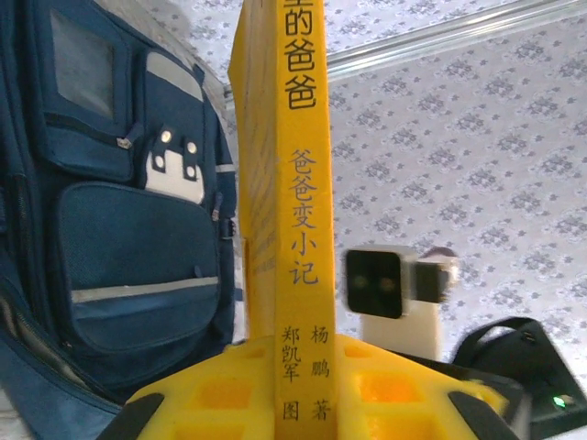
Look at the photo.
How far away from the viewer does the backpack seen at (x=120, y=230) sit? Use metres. around 0.331 m
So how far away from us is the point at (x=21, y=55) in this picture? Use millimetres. around 276 mm
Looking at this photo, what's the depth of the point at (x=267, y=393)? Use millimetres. around 63 mm
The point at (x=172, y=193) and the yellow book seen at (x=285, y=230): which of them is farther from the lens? the point at (x=172, y=193)
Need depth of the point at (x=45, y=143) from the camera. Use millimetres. around 278 mm
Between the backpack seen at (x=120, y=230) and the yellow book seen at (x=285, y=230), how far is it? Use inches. around 12.2 in
